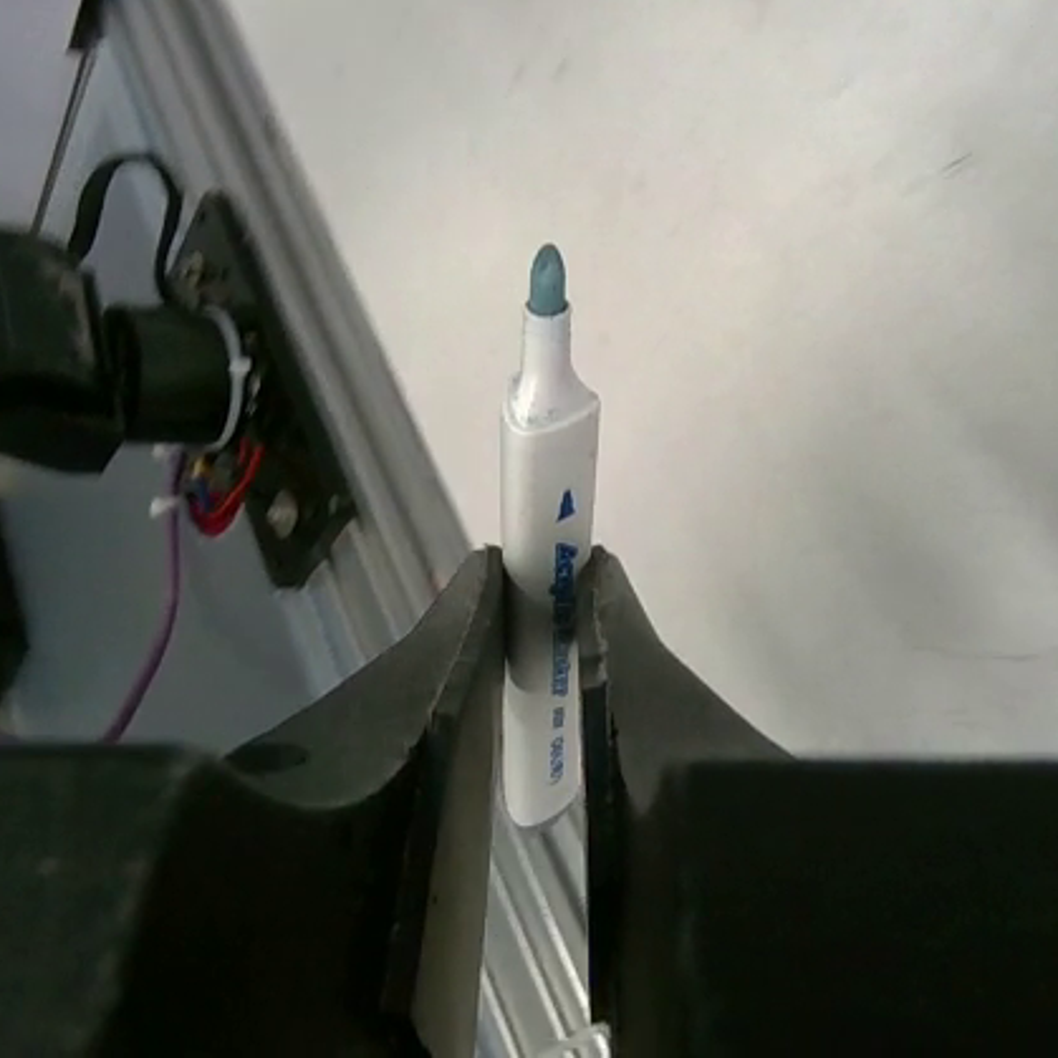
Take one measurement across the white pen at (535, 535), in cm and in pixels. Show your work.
True span ~ 1.2 cm
Edges: (503, 534), (589, 539)
Apparent span = sqrt((589 - 503)**2 + (539 - 534)**2) = 86 px
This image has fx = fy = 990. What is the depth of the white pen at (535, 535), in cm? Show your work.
Distance = focal length * true span / apparent span = 990 * 1.2 / 86 = 13.8 cm
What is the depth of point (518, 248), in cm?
33.5
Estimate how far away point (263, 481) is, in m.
0.45
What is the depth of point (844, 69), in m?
0.25
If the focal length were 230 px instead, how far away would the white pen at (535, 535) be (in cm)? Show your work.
Distance = focal length * true span / apparent span = 230 * 1.2 / 86 = 3.2 cm
